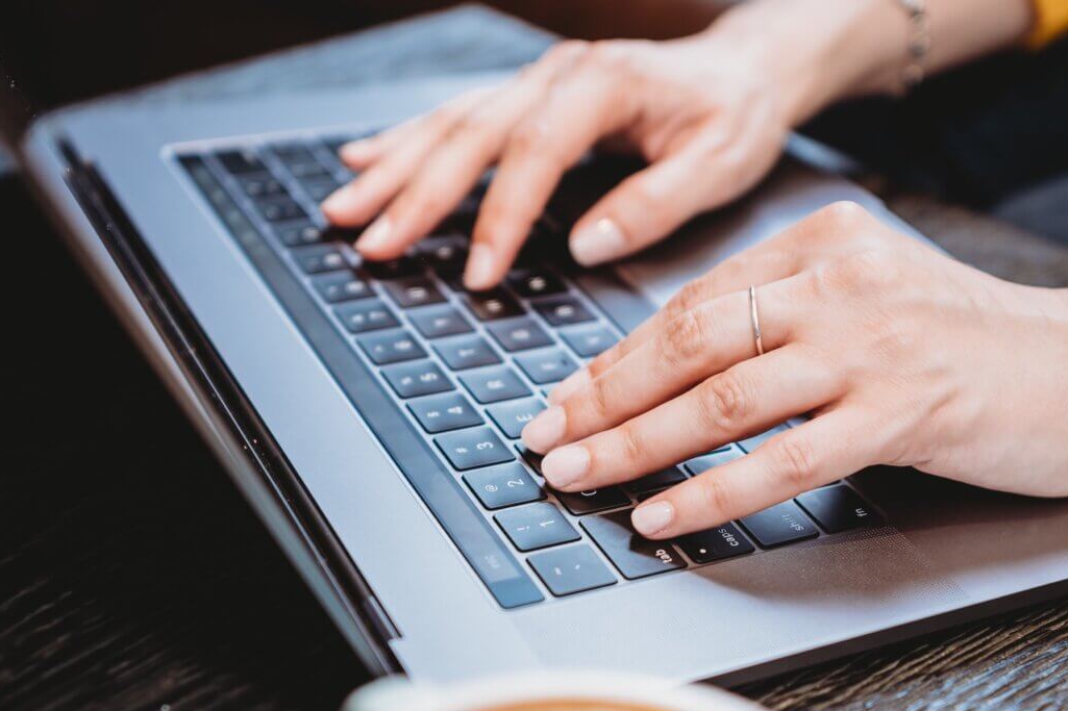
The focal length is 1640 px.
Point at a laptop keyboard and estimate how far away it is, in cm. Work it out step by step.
Location: (472, 384)
Edge pixels: (196, 150), (699, 564)
Size in pixels = √((699 − 196)² + (564 − 150)²) = 651 px
True size ≈ 18.9 cm
Depth = focal length × true size / size in pixels = 1640 × 18.9 / 651 = 47.6 cm
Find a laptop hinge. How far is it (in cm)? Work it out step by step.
Location: (233, 414)
Edge pixels: (61, 138), (397, 669)
Size in pixels = √((397 − 61)² + (669 − 138)²) = 628 px
True size ≈ 16.5 cm
Depth = focal length × true size / size in pixels = 1640 × 16.5 / 628 = 43.1 cm
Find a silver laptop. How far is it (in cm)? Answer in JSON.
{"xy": [460, 390], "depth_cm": 46.3}
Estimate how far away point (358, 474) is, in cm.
41.4
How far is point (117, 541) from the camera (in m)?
0.404
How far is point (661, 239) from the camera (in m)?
0.577
